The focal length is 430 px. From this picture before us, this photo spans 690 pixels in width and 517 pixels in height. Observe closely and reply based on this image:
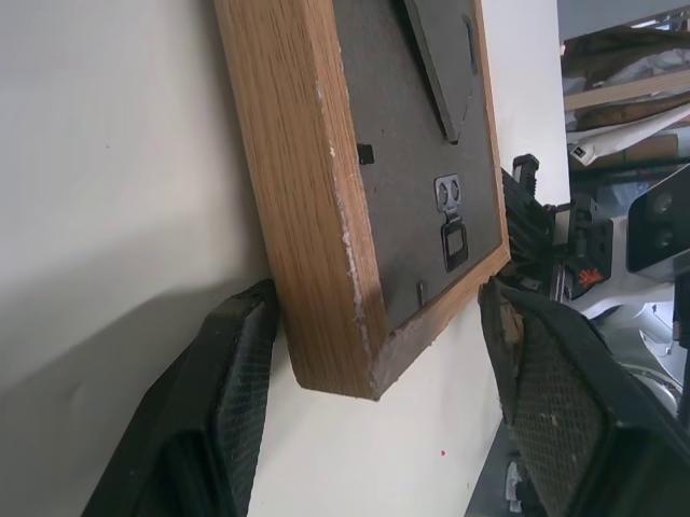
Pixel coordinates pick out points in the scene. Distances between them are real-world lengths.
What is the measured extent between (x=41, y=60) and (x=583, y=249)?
0.209 meters

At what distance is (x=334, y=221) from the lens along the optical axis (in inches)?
3.38

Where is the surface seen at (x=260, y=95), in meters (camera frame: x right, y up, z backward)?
(-0.018, 0.035, -0.089)

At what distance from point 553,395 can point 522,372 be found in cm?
1.1

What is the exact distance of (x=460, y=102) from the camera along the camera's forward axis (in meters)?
0.152

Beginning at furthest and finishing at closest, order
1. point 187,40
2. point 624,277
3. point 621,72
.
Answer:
point 621,72
point 624,277
point 187,40

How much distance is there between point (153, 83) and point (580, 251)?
190 millimetres

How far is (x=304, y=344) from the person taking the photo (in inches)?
3.86

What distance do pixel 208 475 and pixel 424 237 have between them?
0.083m

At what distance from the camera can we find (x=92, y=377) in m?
0.075

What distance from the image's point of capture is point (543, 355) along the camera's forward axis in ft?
0.240

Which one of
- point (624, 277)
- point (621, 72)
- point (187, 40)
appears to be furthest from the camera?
point (621, 72)

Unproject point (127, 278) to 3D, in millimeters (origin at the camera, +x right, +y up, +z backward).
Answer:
(-41, -4, -80)

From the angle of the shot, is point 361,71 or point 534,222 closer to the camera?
point 361,71

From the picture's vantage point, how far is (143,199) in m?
0.082

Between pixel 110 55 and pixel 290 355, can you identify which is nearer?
pixel 110 55

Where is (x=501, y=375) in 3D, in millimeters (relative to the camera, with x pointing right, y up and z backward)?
(33, -24, -88)

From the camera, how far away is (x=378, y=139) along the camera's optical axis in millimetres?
104

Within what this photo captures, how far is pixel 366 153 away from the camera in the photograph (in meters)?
0.097

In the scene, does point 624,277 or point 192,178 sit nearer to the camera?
point 192,178

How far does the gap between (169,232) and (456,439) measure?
0.635 feet

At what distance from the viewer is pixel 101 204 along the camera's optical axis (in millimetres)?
77
